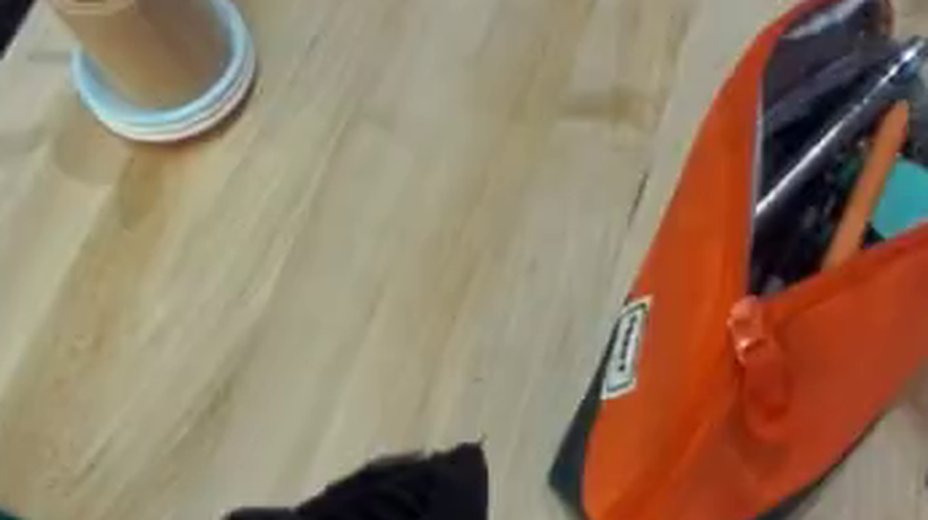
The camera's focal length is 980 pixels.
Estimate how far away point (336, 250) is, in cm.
42.2
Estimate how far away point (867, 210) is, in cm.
36.2
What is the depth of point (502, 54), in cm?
45.6
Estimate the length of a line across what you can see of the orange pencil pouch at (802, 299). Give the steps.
Real size ≈ 10.4 cm
Edges: (665, 212), (916, 371)
Apparent size = sqrt((916 - 665)^2 + (371 - 212)^2) = 297 px
